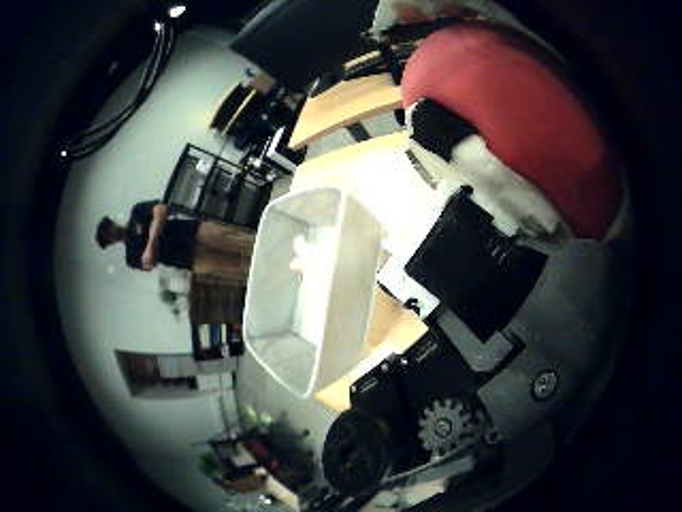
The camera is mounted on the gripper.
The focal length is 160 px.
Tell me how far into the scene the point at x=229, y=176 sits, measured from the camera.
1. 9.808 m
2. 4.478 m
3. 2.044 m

3

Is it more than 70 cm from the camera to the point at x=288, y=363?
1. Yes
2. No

2

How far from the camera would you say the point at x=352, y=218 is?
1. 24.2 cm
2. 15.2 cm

1

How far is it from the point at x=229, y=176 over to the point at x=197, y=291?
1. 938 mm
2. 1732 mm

2

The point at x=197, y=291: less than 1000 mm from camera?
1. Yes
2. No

2

